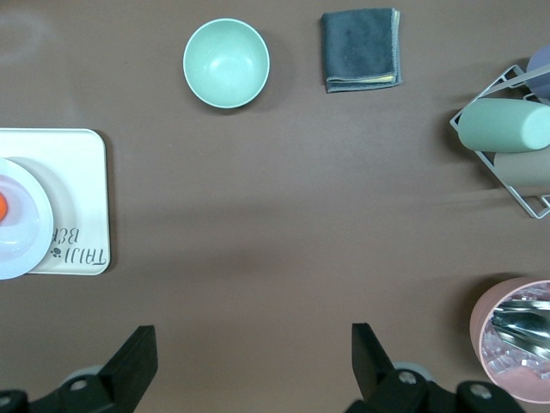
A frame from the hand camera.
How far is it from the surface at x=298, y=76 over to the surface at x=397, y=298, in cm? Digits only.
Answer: 42.6
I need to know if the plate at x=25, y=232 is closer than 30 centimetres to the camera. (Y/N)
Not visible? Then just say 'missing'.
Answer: N
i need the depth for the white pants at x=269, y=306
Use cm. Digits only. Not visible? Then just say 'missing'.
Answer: missing
